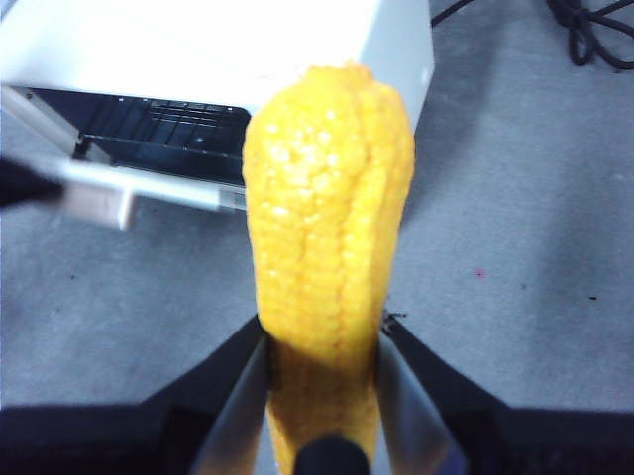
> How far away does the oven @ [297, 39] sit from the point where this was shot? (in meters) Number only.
0.301
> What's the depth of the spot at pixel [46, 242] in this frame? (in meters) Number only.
0.573
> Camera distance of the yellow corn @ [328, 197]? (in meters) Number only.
0.092
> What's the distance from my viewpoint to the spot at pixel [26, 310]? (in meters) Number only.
0.534
